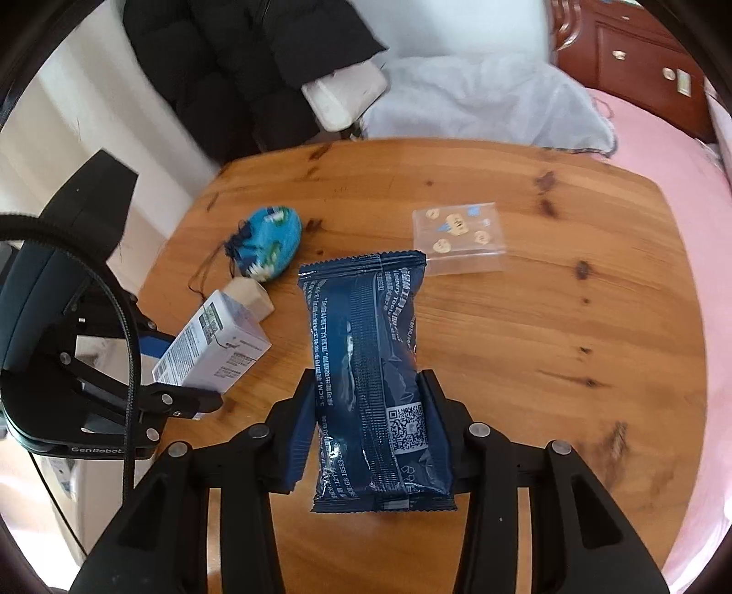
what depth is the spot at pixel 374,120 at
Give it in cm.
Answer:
47.2 centimeters
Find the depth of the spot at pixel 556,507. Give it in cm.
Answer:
4.4 centimeters
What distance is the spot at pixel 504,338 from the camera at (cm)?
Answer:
14.8 centimeters
